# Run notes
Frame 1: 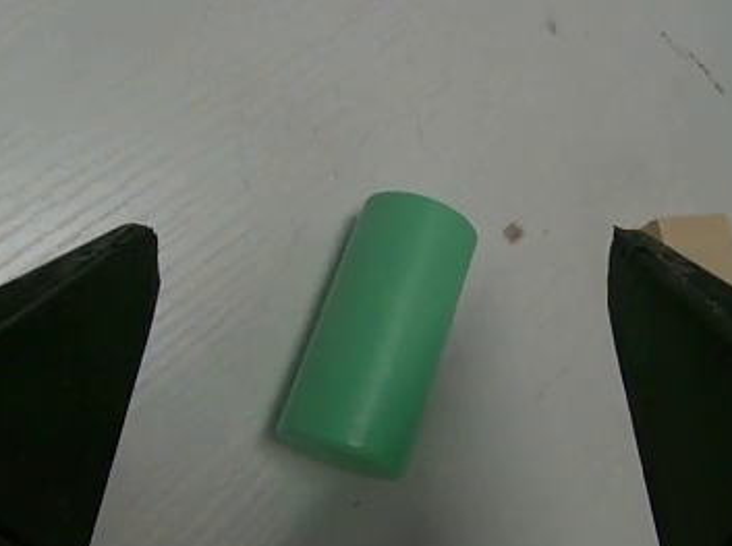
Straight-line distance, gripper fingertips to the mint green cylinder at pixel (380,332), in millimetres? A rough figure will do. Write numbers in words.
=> Thirty-nine millimetres.
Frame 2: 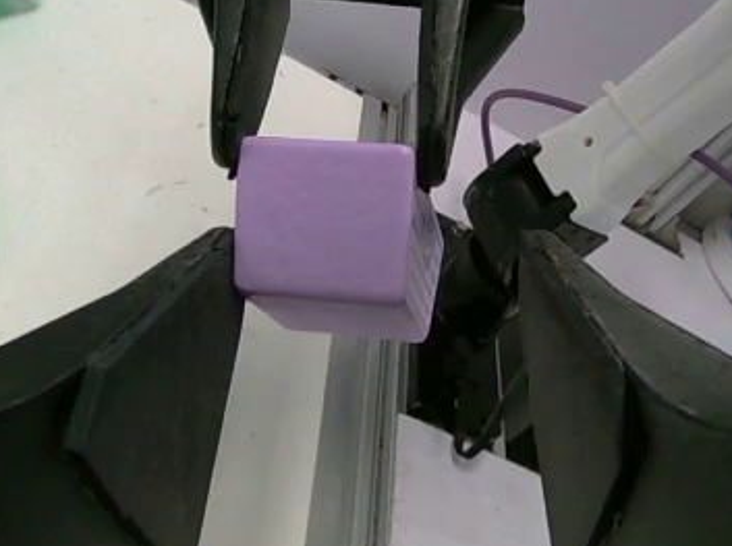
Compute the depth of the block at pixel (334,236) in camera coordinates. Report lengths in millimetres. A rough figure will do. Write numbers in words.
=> One hundred thirty-two millimetres.
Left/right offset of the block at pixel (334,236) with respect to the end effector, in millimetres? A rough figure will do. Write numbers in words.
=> Six millimetres left.
